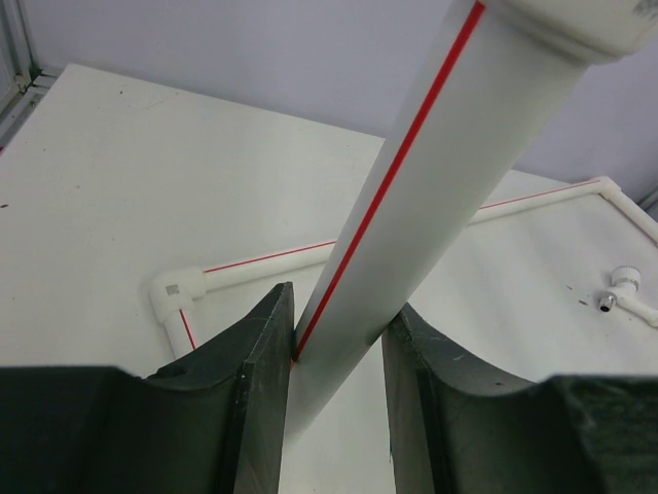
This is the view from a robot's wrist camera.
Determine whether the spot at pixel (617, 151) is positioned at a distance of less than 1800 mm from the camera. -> Yes
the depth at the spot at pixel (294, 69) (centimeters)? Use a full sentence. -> In camera coordinates, the spot at pixel (294, 69) has a depth of 61.7 cm.
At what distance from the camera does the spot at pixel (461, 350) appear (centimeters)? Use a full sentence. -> The spot at pixel (461, 350) is at a depth of 8.8 cm.
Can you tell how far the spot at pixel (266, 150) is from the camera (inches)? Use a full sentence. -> In camera coordinates, the spot at pixel (266, 150) has a depth of 23.1 in.
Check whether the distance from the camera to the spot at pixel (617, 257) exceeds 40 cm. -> Yes
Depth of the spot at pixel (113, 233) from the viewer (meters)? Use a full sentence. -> The camera is separated from the spot at pixel (113, 233) by 0.419 m.
